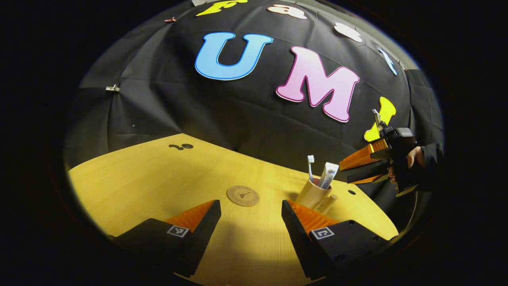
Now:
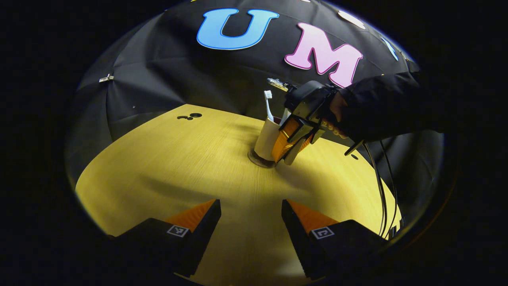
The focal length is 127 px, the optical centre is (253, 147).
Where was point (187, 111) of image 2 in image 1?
[179, 141]
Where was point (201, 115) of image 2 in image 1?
[192, 146]
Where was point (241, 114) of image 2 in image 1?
[233, 150]
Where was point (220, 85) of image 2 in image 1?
[214, 118]
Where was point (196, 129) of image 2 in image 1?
[186, 158]
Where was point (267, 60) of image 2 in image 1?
[259, 93]
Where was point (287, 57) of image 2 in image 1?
[279, 89]
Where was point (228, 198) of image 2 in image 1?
hidden
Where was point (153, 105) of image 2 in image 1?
[151, 128]
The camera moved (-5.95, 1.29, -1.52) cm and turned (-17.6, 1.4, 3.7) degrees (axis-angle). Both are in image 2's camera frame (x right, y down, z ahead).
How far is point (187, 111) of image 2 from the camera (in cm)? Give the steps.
In image 1: (179, 141)
Lens distortion: too large to triangulate
Depth ≈ 47.8 cm
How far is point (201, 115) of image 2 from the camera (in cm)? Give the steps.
In image 1: (192, 146)
Lens distortion: too large to triangulate
Depth ≈ 48.0 cm
